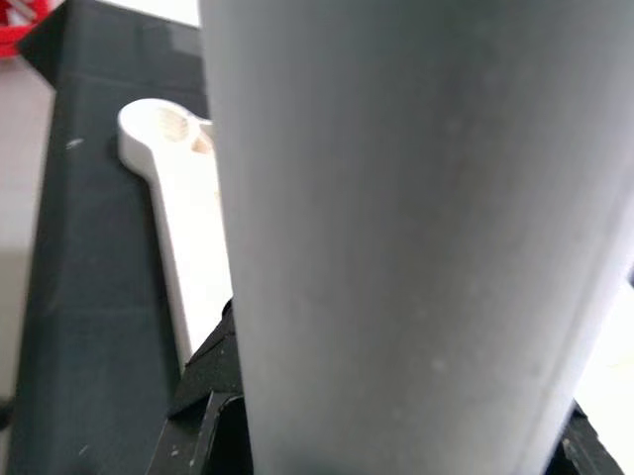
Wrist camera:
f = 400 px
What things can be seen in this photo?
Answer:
A smooth grey object up close, a long white item with a rounded end, a dark surface, black gripper parts and a bit of something red in the corner.
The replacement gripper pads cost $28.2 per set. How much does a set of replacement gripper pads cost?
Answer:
A set of replacement gripper pads costs $28.2.
Compared with the point at (181, 425), is the point at (393, 149) closer to the camera?
Answer:
Yes.
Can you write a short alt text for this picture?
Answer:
A smooth grey object fills much of a wrist camera's view, with a white item lying on a dark surface behind it.
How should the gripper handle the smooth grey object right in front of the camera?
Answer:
Hold it with a steady, even grip and move it slowly, since its smooth surface could slip and it blocks much of the camera's view.
The point at (396, 248) is how far from the point at (535, 41)?
Answer:
~2.2cm.
